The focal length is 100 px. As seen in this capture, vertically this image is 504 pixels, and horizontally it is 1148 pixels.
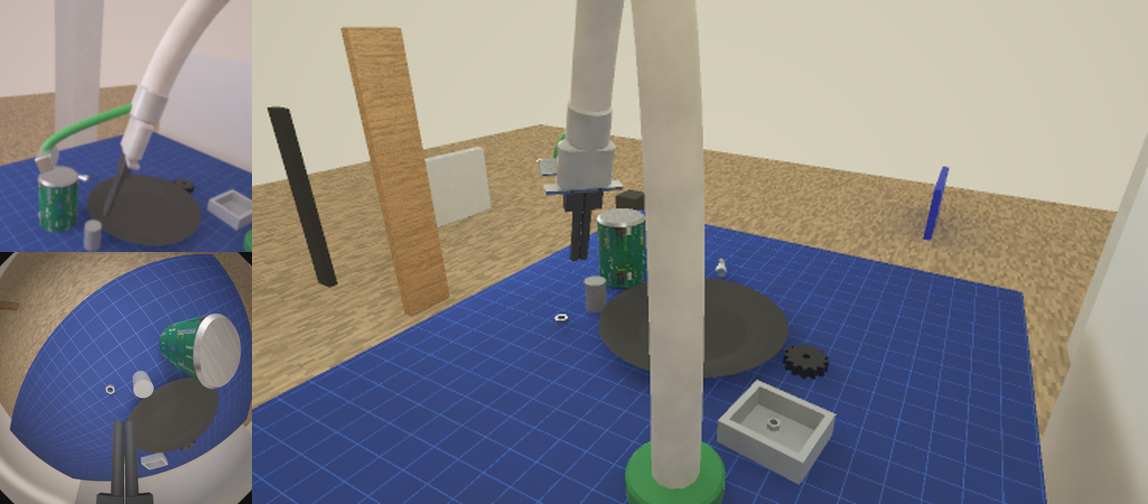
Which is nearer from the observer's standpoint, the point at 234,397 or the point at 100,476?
the point at 234,397

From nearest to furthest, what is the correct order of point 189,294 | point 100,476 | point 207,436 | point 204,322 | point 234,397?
point 204,322, point 189,294, point 234,397, point 207,436, point 100,476

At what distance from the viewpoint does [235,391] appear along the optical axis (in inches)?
7.77

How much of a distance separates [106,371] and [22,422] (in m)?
0.512

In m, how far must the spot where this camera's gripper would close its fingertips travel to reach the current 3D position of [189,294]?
0.243

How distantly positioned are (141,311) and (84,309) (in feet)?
0.328

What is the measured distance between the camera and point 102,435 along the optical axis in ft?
0.836

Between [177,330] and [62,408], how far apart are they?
28.8 centimetres

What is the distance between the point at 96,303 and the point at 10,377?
8.768 feet

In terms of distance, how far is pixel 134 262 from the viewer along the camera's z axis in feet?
2.169

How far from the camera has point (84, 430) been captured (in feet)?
0.829

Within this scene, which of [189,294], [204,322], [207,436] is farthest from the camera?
[207,436]

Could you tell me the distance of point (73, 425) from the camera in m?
0.247

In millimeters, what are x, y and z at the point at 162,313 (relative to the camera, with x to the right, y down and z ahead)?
(63, -110, 148)

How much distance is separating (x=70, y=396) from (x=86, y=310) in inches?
7.09

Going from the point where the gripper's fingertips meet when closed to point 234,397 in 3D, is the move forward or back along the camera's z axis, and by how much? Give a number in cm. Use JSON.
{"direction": "forward", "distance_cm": 9.2}

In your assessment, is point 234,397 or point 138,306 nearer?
point 138,306

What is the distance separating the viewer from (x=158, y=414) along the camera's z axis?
21.6cm

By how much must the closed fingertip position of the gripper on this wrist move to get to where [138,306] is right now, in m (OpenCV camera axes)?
(0.023, -0.171, 0.032)

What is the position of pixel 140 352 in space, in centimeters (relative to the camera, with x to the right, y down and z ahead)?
(2.5, -4.3, 17.5)

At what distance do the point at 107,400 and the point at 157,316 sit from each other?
0.608ft

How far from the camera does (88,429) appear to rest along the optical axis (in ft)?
0.817

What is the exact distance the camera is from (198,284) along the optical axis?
11.5 centimetres

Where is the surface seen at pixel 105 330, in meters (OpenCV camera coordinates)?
(-0.035, -0.080, 0.162)

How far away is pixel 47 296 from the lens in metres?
0.793

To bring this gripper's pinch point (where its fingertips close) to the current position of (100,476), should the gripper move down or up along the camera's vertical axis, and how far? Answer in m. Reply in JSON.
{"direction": "down", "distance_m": 0.574}

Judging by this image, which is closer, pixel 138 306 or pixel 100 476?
pixel 138 306
